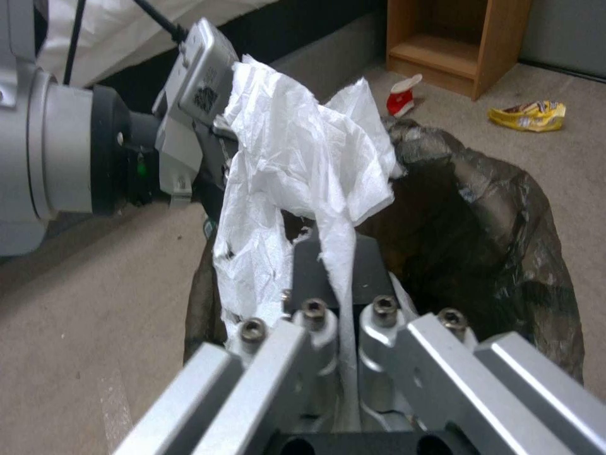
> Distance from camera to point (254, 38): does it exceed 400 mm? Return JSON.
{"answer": true}
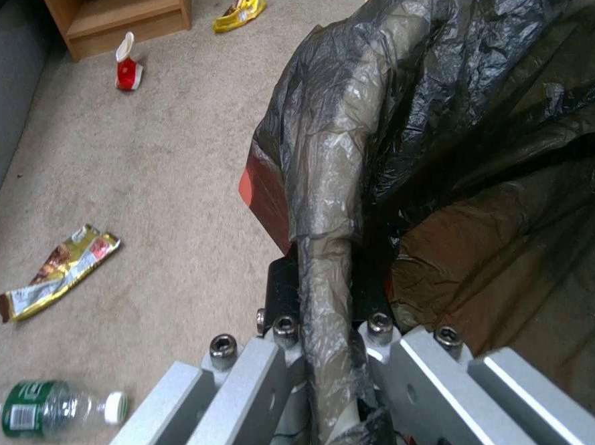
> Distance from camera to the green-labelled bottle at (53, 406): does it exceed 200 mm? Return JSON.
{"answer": true}
